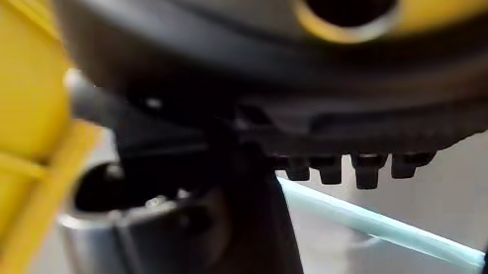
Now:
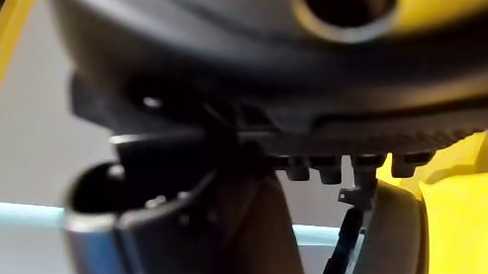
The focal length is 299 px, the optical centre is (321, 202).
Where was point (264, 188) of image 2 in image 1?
on the gripper
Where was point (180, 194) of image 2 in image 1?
on the gripper
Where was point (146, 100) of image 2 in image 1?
on the gripper
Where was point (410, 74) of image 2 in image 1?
on the gripper
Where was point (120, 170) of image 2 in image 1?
on the gripper
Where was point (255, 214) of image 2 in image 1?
on the gripper
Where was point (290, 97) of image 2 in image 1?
on the gripper
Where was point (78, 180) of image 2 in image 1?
on the gripper
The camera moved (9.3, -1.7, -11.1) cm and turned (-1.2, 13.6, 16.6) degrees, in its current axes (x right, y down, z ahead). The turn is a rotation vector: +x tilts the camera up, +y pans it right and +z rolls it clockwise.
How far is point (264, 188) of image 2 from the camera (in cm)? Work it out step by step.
Match in image 1: it moves with the camera, so can't triangulate
Depth by eye ≈ 6.2 cm
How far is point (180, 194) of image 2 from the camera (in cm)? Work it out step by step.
Match in image 1: it moves with the camera, so can't triangulate
Depth by eye ≈ 5.2 cm
